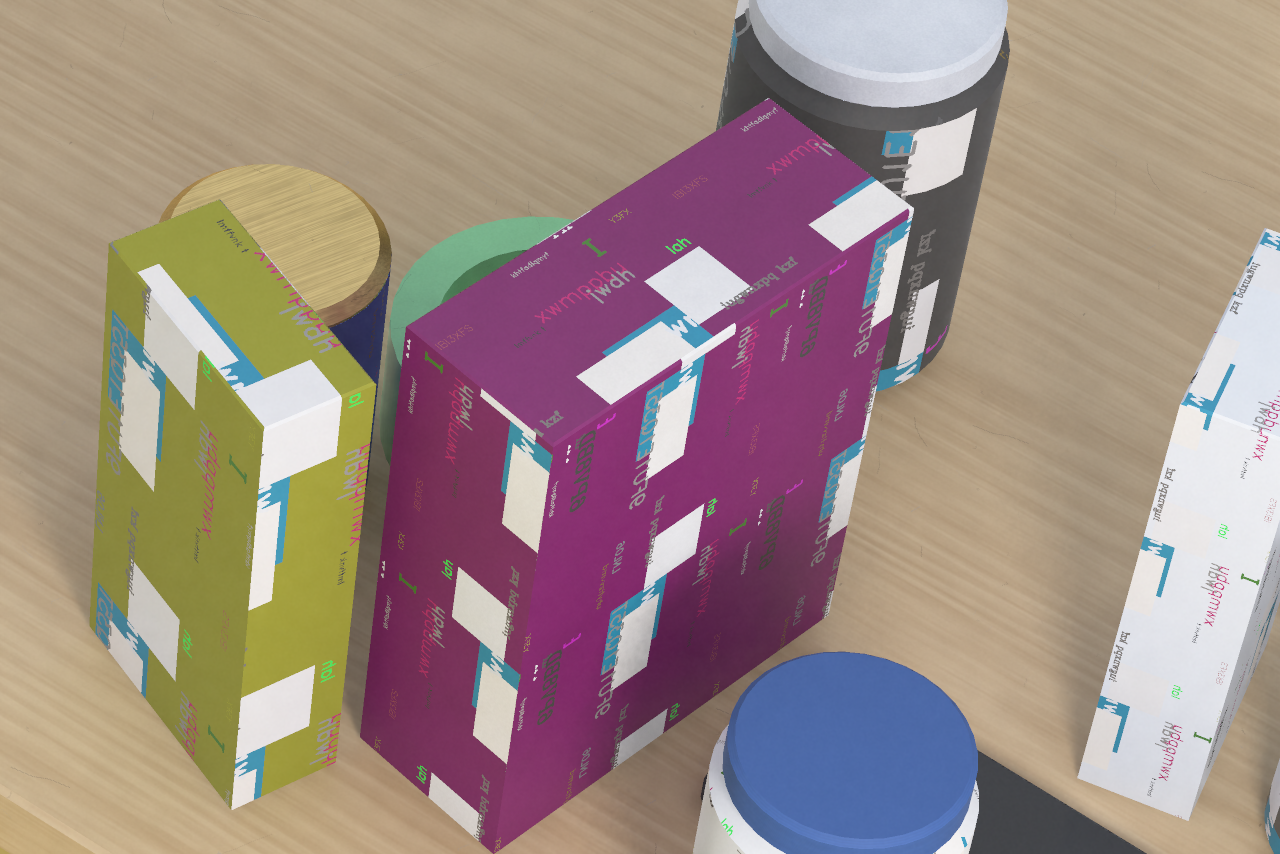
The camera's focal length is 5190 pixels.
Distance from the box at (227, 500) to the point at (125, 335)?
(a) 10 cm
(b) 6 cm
(b) 6 cm
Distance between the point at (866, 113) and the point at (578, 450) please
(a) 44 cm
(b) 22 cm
(b) 22 cm
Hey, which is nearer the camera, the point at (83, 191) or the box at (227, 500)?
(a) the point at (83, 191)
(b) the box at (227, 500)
(b) the box at (227, 500)
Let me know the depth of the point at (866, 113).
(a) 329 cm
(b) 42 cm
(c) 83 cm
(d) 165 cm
(d) 165 cm
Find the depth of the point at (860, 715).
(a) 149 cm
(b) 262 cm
(a) 149 cm
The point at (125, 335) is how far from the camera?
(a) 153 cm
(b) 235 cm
(a) 153 cm
